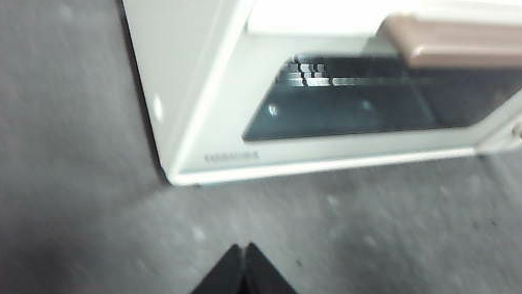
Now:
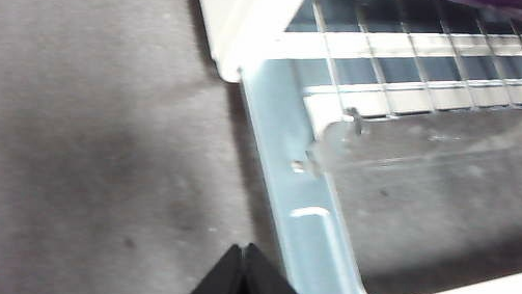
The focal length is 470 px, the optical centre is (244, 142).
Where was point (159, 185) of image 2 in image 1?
[124, 267]
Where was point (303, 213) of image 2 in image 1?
hidden
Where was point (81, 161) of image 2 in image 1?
[64, 252]
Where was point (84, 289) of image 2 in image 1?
out of view
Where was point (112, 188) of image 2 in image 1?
[88, 272]
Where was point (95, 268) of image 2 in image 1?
out of view
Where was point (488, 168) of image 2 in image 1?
[381, 238]
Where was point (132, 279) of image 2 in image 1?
out of view
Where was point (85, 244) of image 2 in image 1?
out of view
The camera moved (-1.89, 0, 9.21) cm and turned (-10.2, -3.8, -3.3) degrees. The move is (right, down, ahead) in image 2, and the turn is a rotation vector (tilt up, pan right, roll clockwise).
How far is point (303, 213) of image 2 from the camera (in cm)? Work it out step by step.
Same point in image 1: hidden, so can't triangulate
Depth ≈ 21.0 cm
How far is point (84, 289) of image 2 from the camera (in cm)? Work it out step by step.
Same point in image 1: out of view, so can't triangulate
Depth ≈ 21.2 cm
